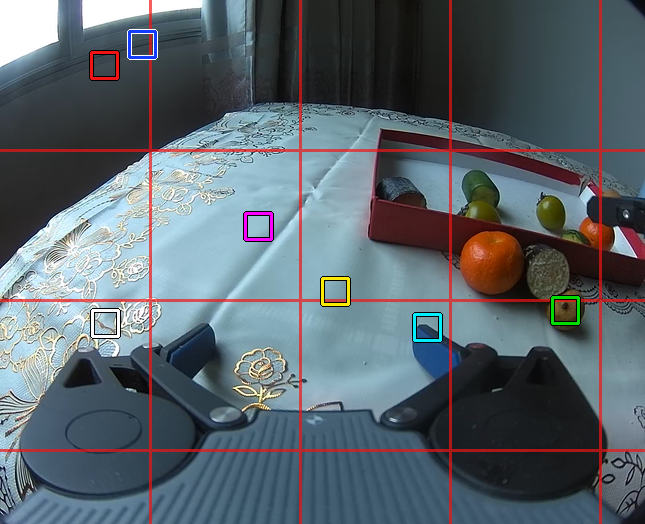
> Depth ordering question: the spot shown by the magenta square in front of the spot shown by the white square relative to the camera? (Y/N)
N
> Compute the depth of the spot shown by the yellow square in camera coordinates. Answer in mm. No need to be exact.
181 mm
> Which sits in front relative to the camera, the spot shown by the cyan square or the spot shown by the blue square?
The spot shown by the cyan square
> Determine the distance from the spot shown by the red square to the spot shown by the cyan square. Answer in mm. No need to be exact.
844 mm
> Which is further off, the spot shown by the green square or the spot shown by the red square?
The spot shown by the red square
